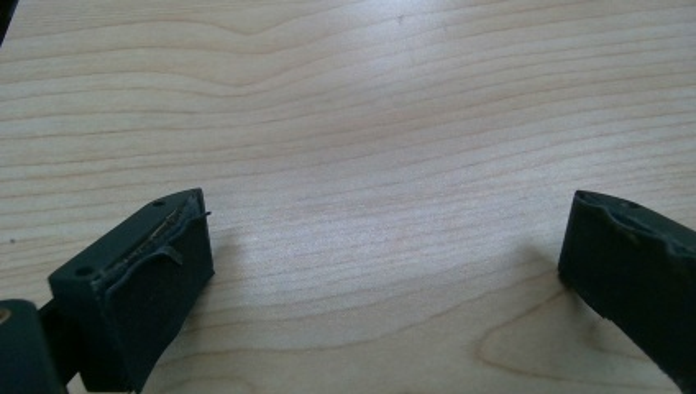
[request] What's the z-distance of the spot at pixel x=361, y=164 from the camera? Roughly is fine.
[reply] 15 centimetres
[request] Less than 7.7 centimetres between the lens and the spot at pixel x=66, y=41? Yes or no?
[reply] No
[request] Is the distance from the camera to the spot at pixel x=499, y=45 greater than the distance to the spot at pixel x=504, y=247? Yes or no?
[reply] Yes
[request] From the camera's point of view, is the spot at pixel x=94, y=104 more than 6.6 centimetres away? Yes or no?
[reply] Yes
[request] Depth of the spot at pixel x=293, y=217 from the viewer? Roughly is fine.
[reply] 14 centimetres
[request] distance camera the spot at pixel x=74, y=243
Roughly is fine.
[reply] 14 centimetres
